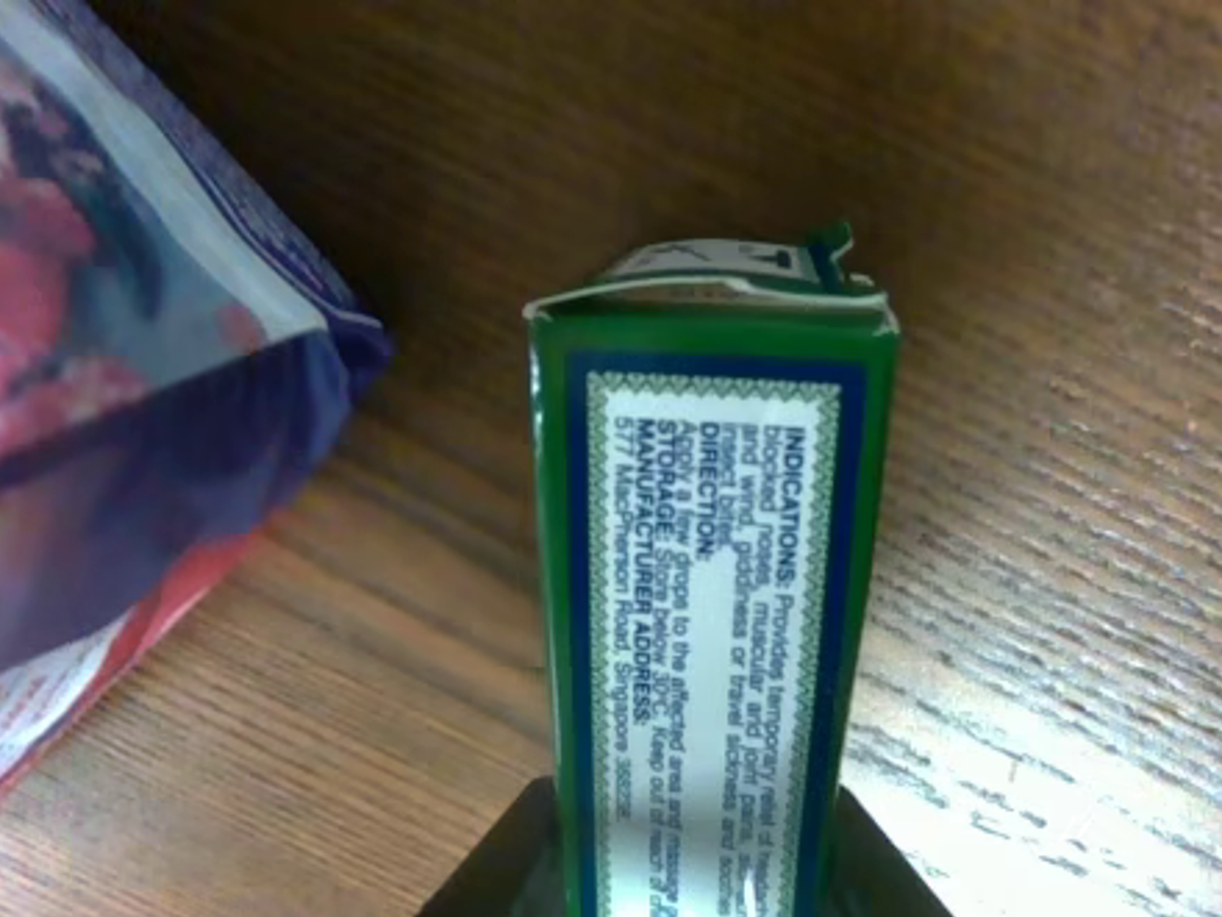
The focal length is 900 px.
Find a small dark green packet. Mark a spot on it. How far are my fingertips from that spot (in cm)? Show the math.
Where the fingertips would meet: at (684, 828), depth ~ 9.5 cm
Small dark green packet: at (715, 357), depth ~ 6.0 cm
Ahead = object depth - fingertip depth = 6.0 - 9.5 = -3.5 cm
Right of the fingertips ~ 0.2 cm
Down from the fingertips ~ -4.4 cm
Distance = sqrt(ahead**2 + right**2 + down**2) = sqrt((-3.5)**2 + 0.2**2 + (-4.4)**2) = 5.6 cm
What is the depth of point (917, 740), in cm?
10.8
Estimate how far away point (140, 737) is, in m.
0.129
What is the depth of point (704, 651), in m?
0.068
